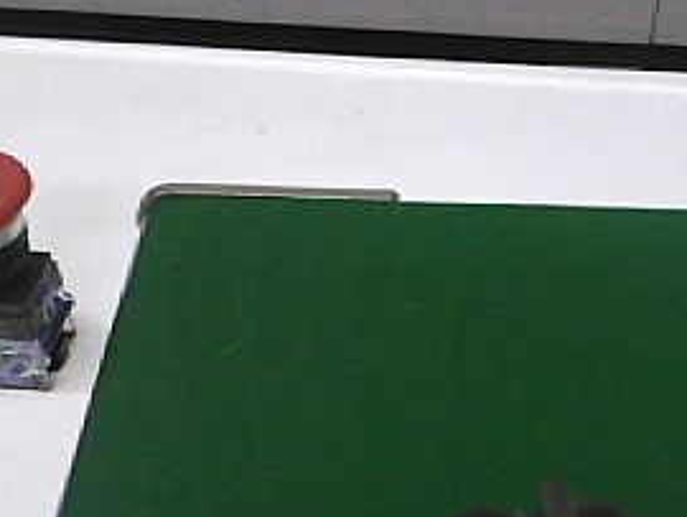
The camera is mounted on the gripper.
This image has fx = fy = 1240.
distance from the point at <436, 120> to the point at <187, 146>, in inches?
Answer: 4 inches
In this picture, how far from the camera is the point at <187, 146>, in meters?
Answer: 0.53 meters
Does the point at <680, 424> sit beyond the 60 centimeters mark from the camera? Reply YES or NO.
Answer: NO
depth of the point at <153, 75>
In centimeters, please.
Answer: 57 centimeters
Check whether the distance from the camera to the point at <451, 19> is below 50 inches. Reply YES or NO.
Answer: YES
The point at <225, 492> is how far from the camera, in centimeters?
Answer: 32 centimeters
